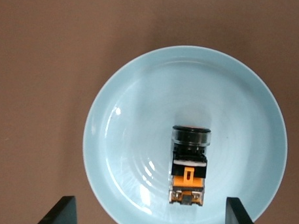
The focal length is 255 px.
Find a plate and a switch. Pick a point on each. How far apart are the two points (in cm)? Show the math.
Plate: at (126, 146), depth ~ 24.5 cm
Switch: at (190, 165), depth ~ 21.4 cm
Offset across the image ~ 6.0 cm
Depth offset = 24.5 - 21.4 = 3.1 cm
Total distance = sqrt(offset across the image**2 + depth offset**2) = sqrt(6.0**2 + 3.1**2) = 6.8 cm
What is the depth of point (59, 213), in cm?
12.8
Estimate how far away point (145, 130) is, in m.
0.245
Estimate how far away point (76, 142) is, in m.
0.252
